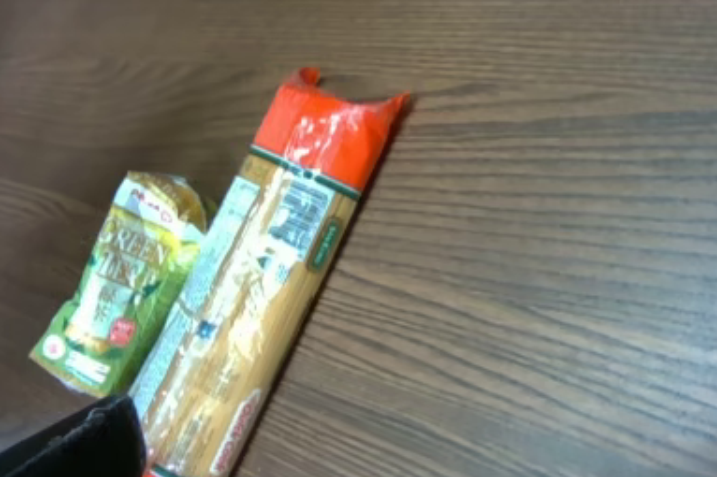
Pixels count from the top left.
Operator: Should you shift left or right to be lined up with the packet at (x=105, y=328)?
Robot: left
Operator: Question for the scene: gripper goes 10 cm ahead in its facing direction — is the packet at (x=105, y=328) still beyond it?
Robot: yep
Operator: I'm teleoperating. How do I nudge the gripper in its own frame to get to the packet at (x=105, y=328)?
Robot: left 19.5 cm, down 14.2 cm, forward 22.1 cm
